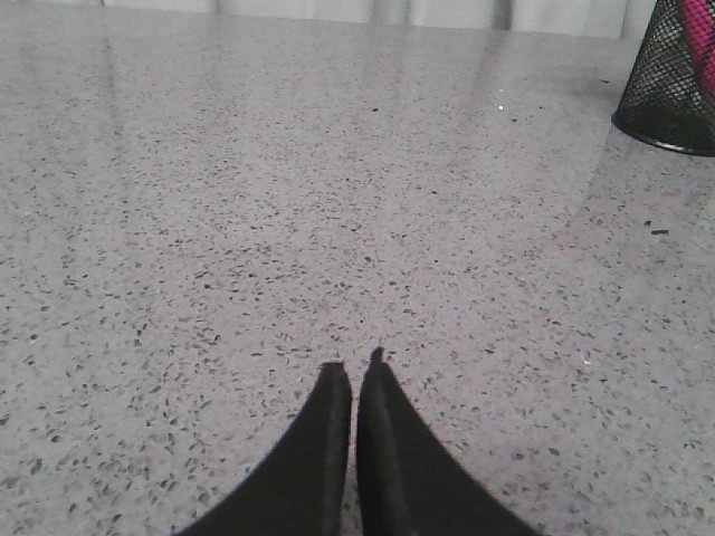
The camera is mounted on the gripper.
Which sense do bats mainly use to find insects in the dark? Many bats use hearing, listening for the echoes of their own calls.
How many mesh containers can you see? Just one.
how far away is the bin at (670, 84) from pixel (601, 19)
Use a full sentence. Pixel (601, 19) and the bin at (670, 84) are 0.306 metres apart.
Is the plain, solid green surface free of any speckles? No, it's pale greyish-pink with dark speckles.
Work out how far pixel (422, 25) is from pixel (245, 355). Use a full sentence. The direct distance between pixel (422, 25) and pixel (245, 355) works out to 0.502 metres.
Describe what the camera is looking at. The view is mostly a pale, speckled surface that looks like granite, with little on it. A black mesh container with something pinkish-red showing is partly visible in the top right corner. Two dark, pointed gripper fingers come up from the bottom edge, close together.
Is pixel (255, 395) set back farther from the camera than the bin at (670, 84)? No
